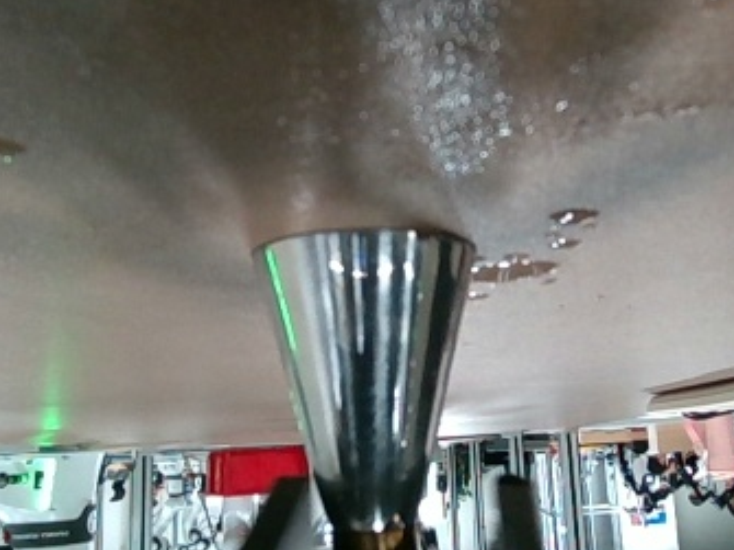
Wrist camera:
Give me the depth of the surface at (174, 246). Measure in mm. Answer: around 152 mm
Taking the surface at (336, 382) as the closer one, how much farther is the surface at (233, 264) (mm)? Answer: around 23 mm
From the camera's point of view, is the surface at (29, 158) more than 40 mm away? Answer: yes
Can you tell how far the surface at (724, 294) is from the camera (mm)? Answer: around 220 mm
What is the depth value of the surface at (351, 182) (mm)? Answer: around 117 mm
how far away is the surface at (290, 198) from the camera in this shot
Measure in mm. Answer: around 124 mm
